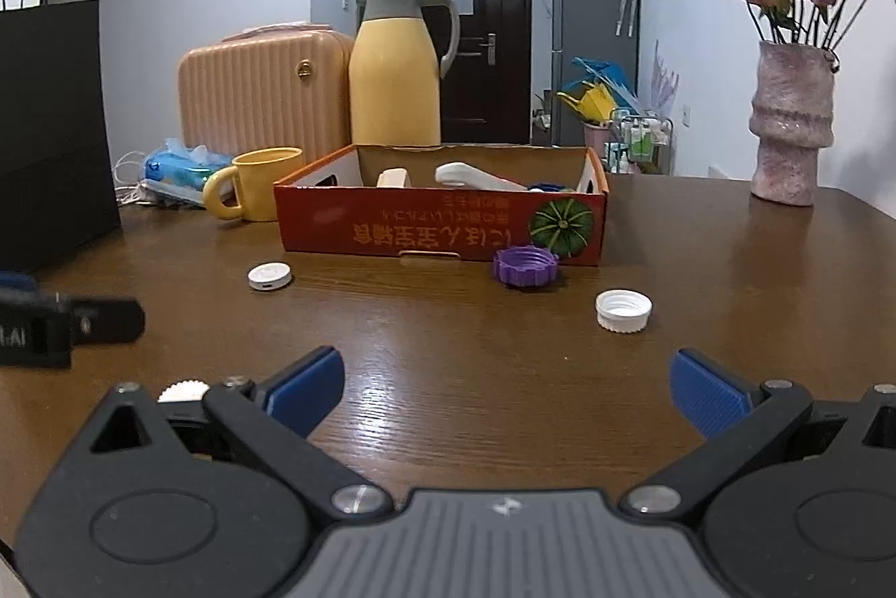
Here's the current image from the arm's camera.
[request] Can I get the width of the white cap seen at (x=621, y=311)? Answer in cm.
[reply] 3.9 centimetres.
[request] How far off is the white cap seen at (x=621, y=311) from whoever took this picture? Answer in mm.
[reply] 354 millimetres.
